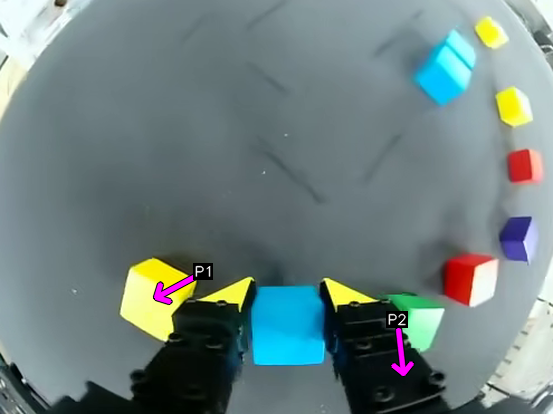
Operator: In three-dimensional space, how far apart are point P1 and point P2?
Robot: About 10.3cm, straight-line.
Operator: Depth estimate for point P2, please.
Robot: Estimated at 4.6cm.
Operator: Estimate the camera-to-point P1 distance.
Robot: 9.5cm.
